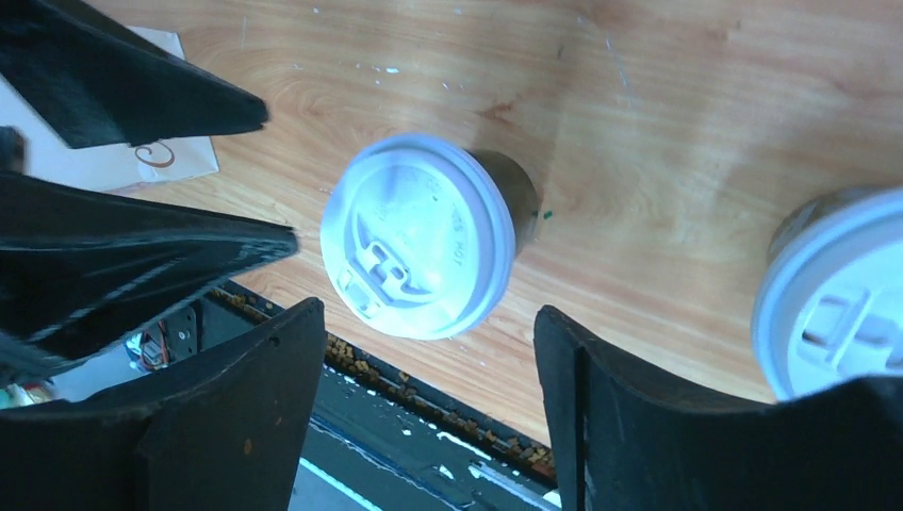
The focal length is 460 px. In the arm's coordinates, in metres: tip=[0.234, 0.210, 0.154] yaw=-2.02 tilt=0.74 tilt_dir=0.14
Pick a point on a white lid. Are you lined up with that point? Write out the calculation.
White lid: pixel (419, 228)
Where the gripper would land, going straight down: (472, 277)
Error right in the image: about -0.024 m
Error up in the image: about 0.016 m
Image right, in the arm's axes = (cos(yaw), sin(yaw)) = (cos(-2.02), sin(-2.02)) = (-0.434, -0.901)
Image up, in the arm's axes = (-sin(yaw), cos(yaw)) = (0.901, -0.434)
Move = error right * image right + error up * image up = -0.024 * (-0.434, -0.901) + 0.016 * (0.901, -0.434) = (0.025, 0.015) m
Target = tip + move = (0.234, 0.210) + (0.025, 0.015) = (0.259, 0.225) m
Length of the move = sqrt(0.025^2 + 0.015^2) = 0.029 m
Lined up (within 0.02 m)? 0.029 >= 0.02, so no
